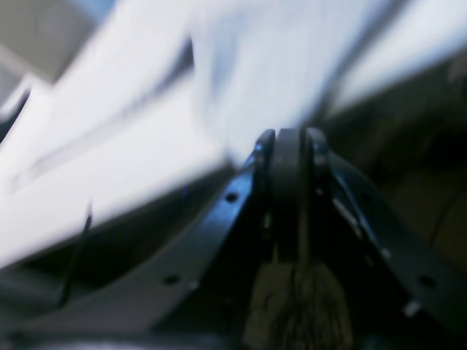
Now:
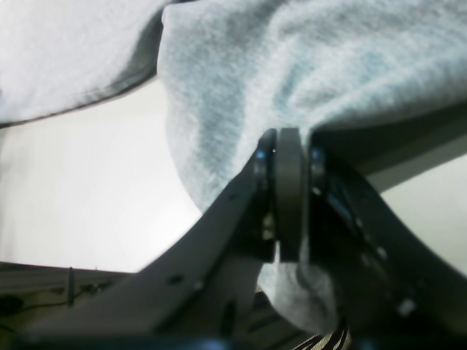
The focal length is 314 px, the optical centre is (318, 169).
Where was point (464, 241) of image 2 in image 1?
[380, 80]
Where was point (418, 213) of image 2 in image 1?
[352, 78]
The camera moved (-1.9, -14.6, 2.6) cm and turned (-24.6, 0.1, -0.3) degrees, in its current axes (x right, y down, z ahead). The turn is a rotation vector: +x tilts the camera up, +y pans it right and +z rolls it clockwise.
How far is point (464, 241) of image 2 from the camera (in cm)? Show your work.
Same point in image 1: (380, 80)
Lens distortion: small
With the camera's turn undone = (380, 80) rotated by (24.6, -0.1, 0.3) degrees = (397, -98)
Disparity in y = -98 − 241 = -339 px
Pixels from centre = -98 − 169 = -267 px
Depth = (focal length × move down − pixels from centre × move ahead) ÷ disparity = (314 × (-14.6) − (-267) × 2.6) ÷ (-339) = (-4584.4 − (-694.2)) ÷ (-339) = -3890.2 ÷ (-339) = 11.5 cm
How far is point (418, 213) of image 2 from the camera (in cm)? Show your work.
Same point in image 1: (352, 78)
Lens distortion: small
With the camera's turn undone = (352, 78) rotated by (24.6, -0.1, 0.3) degrees = (361, -101)
Disparity in y = -101 − 213 = -314 px
Pixels from centre = -101 − 169 = -270 px
Depth = (focal length × move down − pixels from centre × move ahead) ÷ disparity = (314 × (-14.6) − (-270) × 2.6) ÷ (-314) = (-4584.4 − (-702)) ÷ (-314) = -3882.4 ÷ (-314) = 12.4 cm
